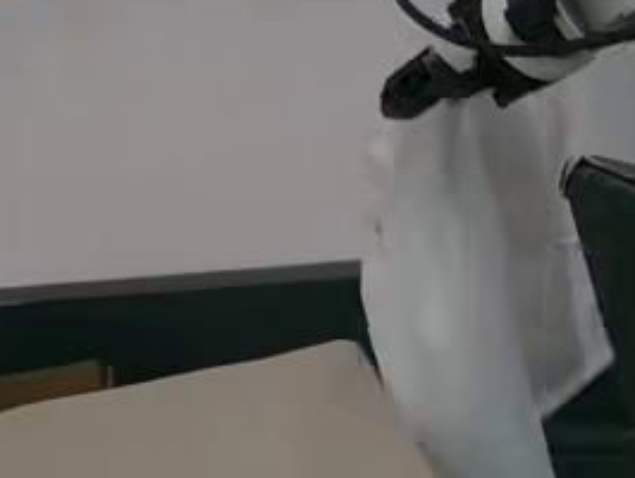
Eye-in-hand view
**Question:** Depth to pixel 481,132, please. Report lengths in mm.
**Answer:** 584 millimeters.

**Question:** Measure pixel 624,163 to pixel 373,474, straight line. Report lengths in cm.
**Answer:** 47.2 centimeters

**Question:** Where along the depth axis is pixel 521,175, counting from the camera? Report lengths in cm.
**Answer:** That's 60.6 centimeters.

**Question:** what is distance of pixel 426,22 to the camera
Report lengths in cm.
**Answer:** Somewhere near 51.0 centimeters.

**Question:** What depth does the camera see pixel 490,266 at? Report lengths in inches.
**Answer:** Roughly 24.2 inches from the viewpoint.

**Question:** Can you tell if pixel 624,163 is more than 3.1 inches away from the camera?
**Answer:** Yes.

